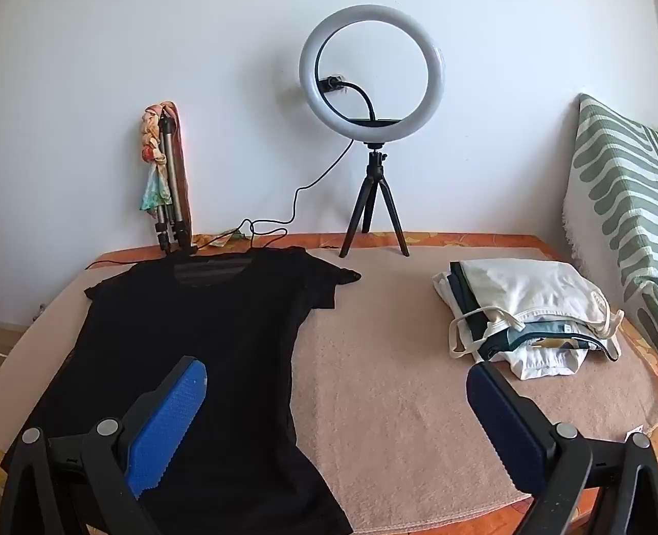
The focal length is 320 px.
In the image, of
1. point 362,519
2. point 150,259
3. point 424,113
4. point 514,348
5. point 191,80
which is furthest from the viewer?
point 150,259

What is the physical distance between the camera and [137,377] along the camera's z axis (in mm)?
321

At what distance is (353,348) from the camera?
14.78 inches

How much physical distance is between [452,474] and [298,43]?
69.2 centimetres

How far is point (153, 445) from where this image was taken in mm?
64

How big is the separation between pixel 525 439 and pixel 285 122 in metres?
0.626

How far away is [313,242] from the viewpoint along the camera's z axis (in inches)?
25.66

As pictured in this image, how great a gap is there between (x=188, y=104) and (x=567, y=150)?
90.0cm

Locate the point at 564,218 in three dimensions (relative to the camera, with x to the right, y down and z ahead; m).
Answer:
(0.587, -0.126, 0.620)

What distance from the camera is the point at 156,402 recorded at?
74 millimetres

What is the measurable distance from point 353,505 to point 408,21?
1.957 ft

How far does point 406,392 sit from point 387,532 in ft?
0.513

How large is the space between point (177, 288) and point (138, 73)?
47.4cm

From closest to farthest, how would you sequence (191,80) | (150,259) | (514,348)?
(514,348) < (191,80) < (150,259)

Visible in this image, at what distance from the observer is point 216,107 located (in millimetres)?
546

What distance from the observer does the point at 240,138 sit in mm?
584

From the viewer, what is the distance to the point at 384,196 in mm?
561

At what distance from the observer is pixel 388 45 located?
0.489 metres

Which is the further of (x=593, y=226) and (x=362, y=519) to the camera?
(x=593, y=226)

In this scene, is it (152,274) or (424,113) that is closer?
(424,113)

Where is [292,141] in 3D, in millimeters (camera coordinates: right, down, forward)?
(-75, -253, 594)

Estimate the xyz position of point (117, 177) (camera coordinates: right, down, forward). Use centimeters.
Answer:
(-50.1, -21.5, 59.9)

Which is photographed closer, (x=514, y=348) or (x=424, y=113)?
(x=514, y=348)
